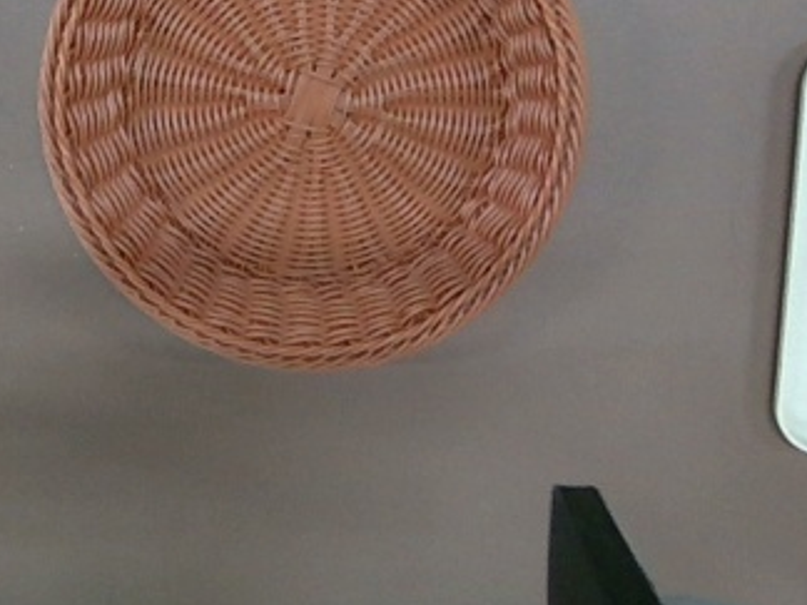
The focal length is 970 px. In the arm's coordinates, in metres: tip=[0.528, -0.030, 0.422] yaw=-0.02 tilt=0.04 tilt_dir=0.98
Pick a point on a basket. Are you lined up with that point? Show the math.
Basket: pixel (315, 65)
Spot straight below the gripper: (306, 187)
Error right in the picture ≈ 0.007 m
Error up in the picture ≈ 0.070 m
Picture right, in the arm's axes = (cos(yaw), sin(yaw)) = (cos(-0.02), sin(-0.02)) = (1.000, -0.020)
Picture up, in the arm's axes = (-sin(yaw), cos(yaw)) = (0.020, 1.000)
Move = error right * picture right + error up * picture up = 0.007 * (1.000, -0.020) + 0.070 * (0.020, 1.000) = (0.008, 0.070) m
Target = tip + move = (0.528, -0.030) + (0.008, 0.070) = (0.536, 0.040) m
Length of the move = sqrt(0.008^2 + 0.070^2) = 0.070 m
Lined up (within 0.02 m)? 0.070 >= 0.02, so no
